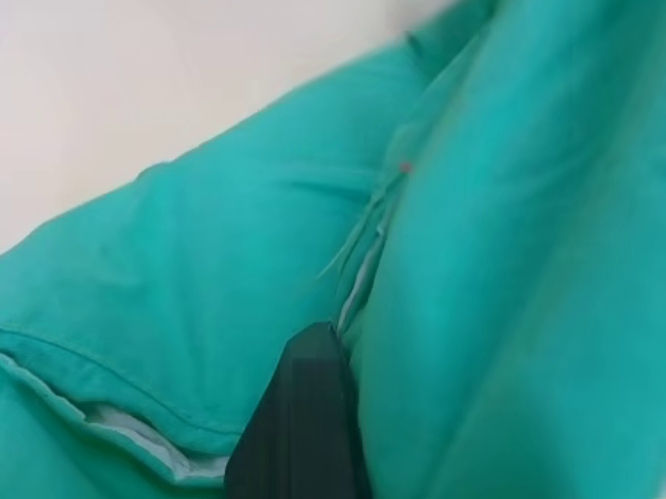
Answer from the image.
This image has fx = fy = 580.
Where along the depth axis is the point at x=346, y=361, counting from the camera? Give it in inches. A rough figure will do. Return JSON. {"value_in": 3}
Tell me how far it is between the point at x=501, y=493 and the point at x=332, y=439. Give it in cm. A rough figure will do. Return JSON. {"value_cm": 2}
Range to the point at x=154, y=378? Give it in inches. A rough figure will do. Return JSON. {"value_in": 4}
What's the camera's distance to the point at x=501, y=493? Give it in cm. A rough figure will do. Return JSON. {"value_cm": 7}
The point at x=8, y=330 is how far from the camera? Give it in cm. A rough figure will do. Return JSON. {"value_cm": 10}
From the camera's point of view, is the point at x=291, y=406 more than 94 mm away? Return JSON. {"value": false}
